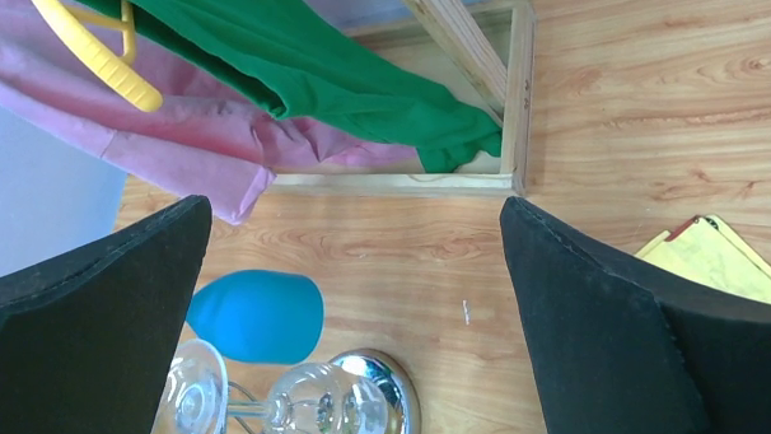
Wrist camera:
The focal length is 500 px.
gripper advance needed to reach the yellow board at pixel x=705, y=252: 13.6cm
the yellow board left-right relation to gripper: right
